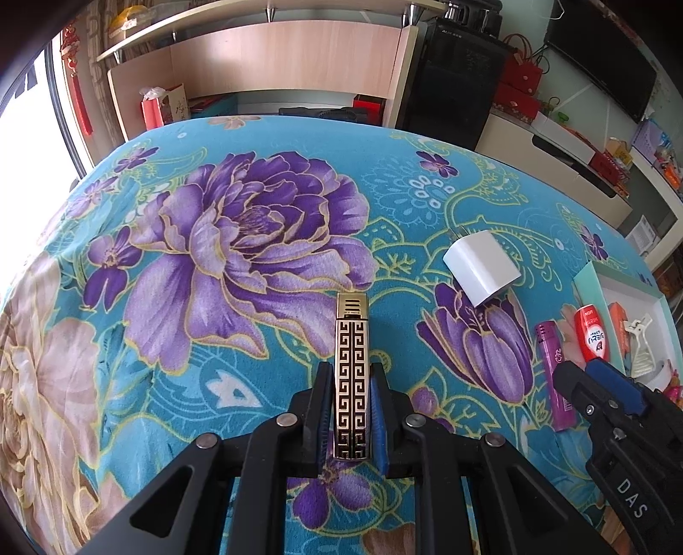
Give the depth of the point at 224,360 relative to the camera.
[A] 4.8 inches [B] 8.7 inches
[A] 4.8 inches
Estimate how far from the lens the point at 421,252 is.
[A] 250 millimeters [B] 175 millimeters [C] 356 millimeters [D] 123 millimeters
[B] 175 millimeters
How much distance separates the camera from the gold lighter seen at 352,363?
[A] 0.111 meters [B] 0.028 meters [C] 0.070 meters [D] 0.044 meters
[A] 0.111 meters
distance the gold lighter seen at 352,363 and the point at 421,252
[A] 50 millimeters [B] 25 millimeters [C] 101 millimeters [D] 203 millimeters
[C] 101 millimeters
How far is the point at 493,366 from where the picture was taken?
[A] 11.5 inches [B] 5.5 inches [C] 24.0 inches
[B] 5.5 inches
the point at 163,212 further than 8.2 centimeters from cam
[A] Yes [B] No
[A] Yes
